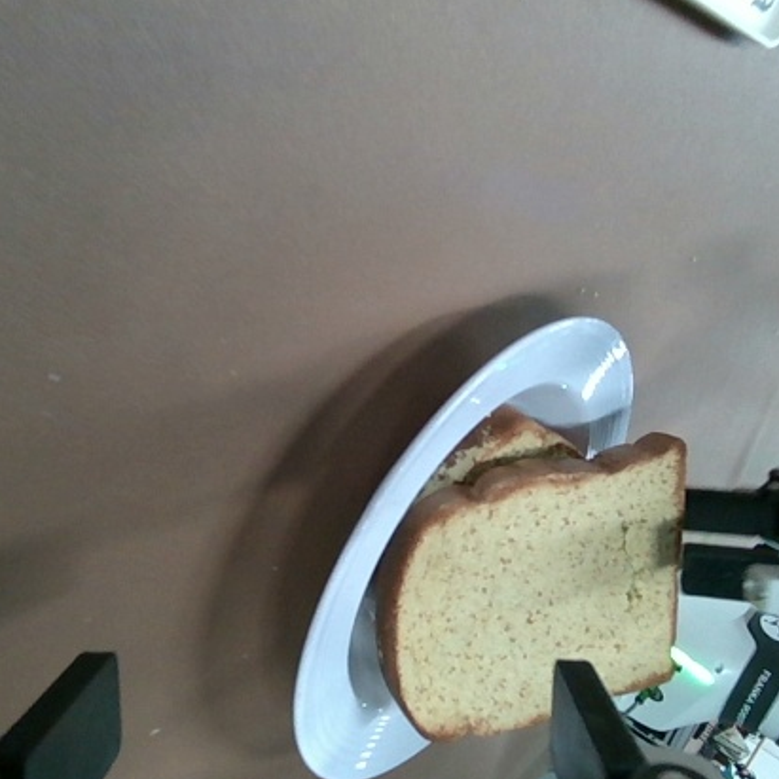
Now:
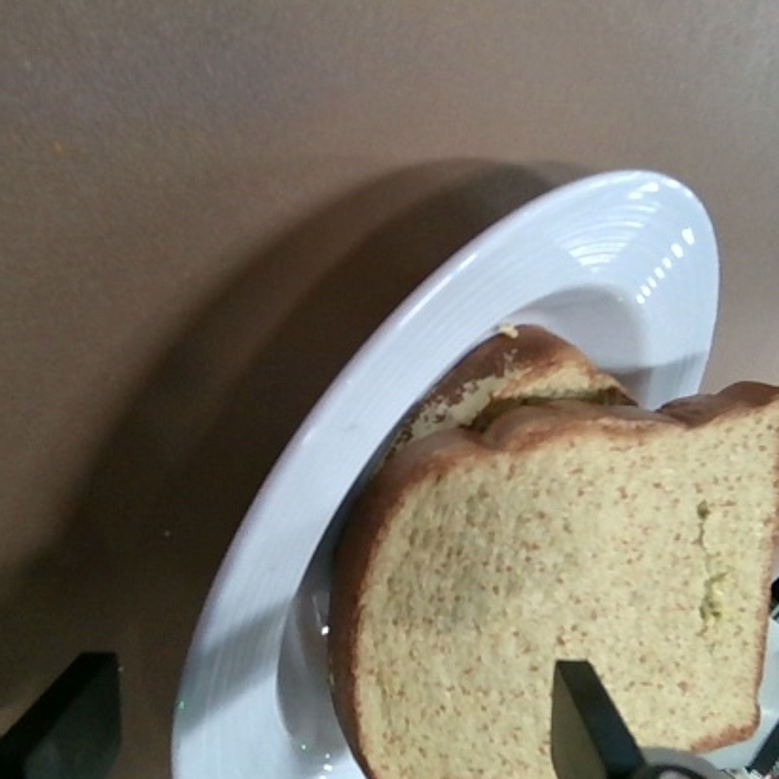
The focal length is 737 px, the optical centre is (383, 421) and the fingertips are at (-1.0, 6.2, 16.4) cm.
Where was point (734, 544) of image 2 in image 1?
[648, 548]
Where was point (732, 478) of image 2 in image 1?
[643, 504]
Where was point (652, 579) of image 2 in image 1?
[591, 576]
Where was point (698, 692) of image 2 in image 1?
[629, 650]
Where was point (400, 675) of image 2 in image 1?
[425, 649]
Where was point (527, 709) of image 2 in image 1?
[509, 667]
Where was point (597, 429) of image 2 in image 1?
[546, 481]
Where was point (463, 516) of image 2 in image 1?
[460, 545]
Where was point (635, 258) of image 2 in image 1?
[573, 364]
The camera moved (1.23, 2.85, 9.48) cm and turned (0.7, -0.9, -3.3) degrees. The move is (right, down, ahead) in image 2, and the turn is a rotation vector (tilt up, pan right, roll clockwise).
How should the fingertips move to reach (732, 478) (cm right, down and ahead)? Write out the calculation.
Same point in image 1: (643, 504)
Lens distortion: small
Without the rotation = (643, 504) rotated by (-0.7, 0.9, 3.3) degrees = (651, 529)
Shift in x = 651 − 732 = -81 px
Pixels from centre = 651 − 383 = 268 px
Depth = (focal length × move right − pixels from centre × move ahead) ÷ shift = (737 × 1.23 − 268 × 9.48) ÷ (-81) = (906.51 − 2540.64) ÷ (-81) = -1634.13 ÷ (-81) = 20.2 cm
Right of the camera = (x − centre x) × depth ÷ focal length = (732 − 383) × 20.2 ÷ 737 = 9.6 cm
Down from the camera = (y − centre y) × depth ÷ focal length = (478 − 421) × 20.2 ÷ 737 = 1.6 cm
From the fingertips = (right, down, depth) − fingertips = (9.6, 1.6, 20.2) − (-1.0, 6.2, 16.4) = (10.6, -4.6, 3.8) cm
Is that point where the fingertips would close? no
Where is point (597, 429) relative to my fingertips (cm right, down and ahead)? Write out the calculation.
Same point in image 1: (546, 481)
Lens distortion: small
Without the rotation = (546, 481) rotated by (-0.7, 0.9, 3.3) degrees = (554, 500)
Shift in y = 500 − 429 = 71 px
Pixels from centre = 500 − 421 = 79 px
Depth = (focal length × move down − pixels from centre × move ahead) ÷ shift = (737 × 2.85 − 79 × 9.48) ÷ 71 = (2100.45 − 748.92) ÷ 71 = 1351.53 ÷ 71 = 19.0 cm
Right of the camera = (x − centre x) × depth ÷ focal length = (597 − 383) × 19.0 ÷ 737 = 5.5 cm
Down from the camera = (y − centre y) × depth ÷ focal length = (429 − 421) × 19.0 ÷ 737 = 0.2 cm
From the fingertips = (right, down, depth) − fingertips = (5.5, 0.2, 19.0) − (-1.0, 6.2, 16.4) = (6.5, -6.0, 2.6) cm
Is that point where the fingertips would close? no
